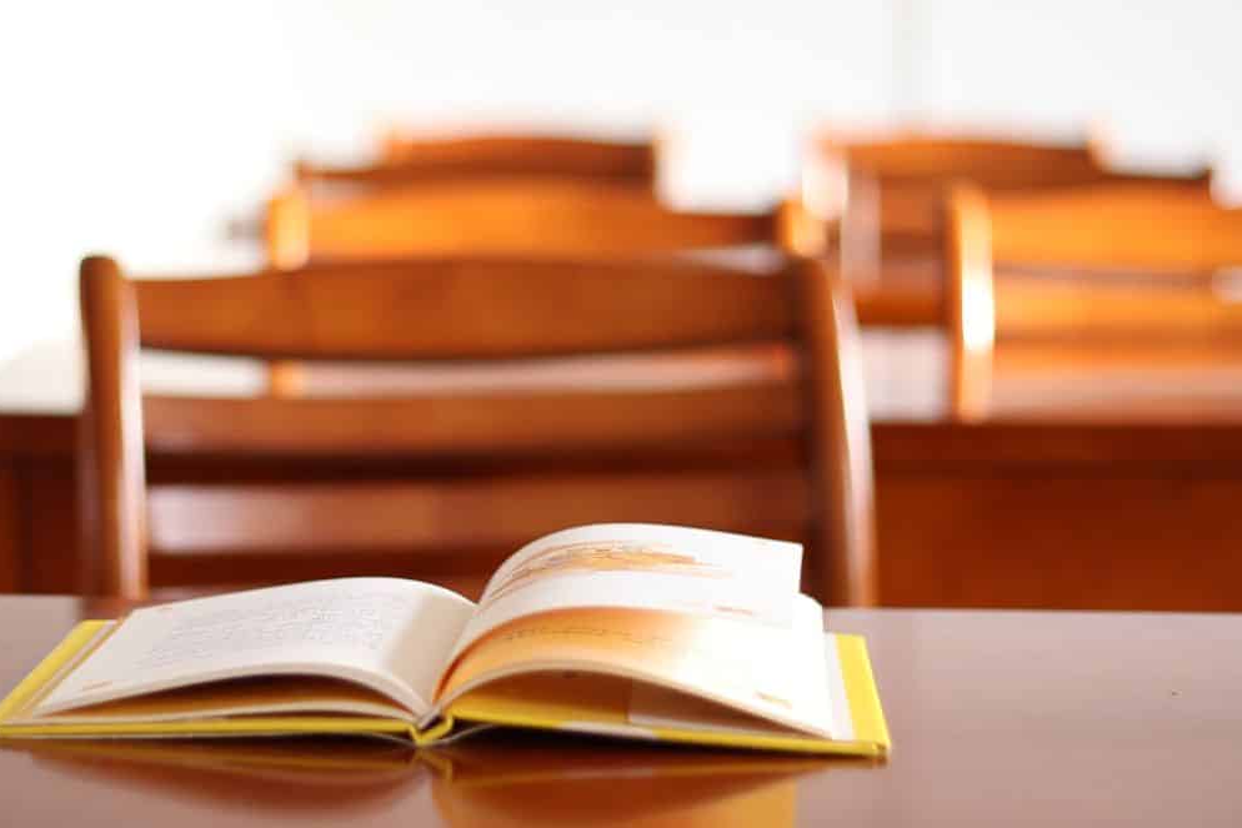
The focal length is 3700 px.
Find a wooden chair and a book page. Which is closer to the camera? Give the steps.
Wooden chair: pixel (467, 443), depth ≈ 170.6 cm
Book page: pixel (278, 641), depth ≈ 131.3 cm
Depths: 131.3 < 170.6
Closer: book page
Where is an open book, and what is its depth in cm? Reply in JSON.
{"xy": [489, 652], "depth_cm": 128.8}
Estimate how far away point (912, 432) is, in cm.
204.2
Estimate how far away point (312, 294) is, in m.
1.718
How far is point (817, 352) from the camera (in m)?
1.689
